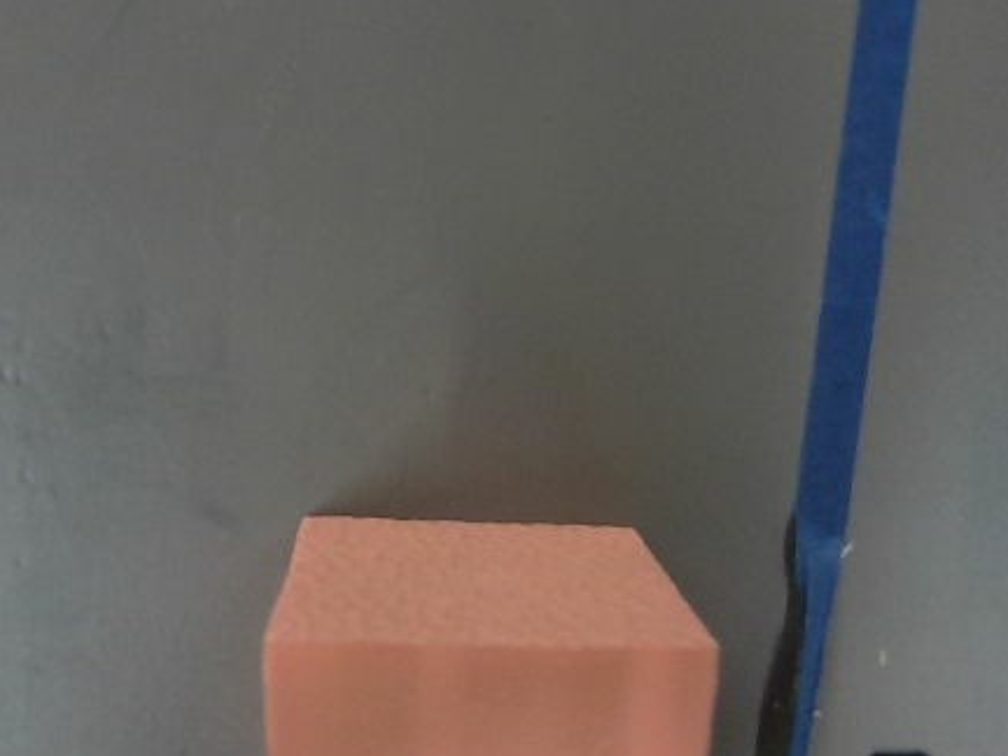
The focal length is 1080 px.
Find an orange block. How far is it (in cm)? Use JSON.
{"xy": [488, 694], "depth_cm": 13.5}
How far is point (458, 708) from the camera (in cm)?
13.5
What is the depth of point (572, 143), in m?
0.182
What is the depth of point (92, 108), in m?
0.179
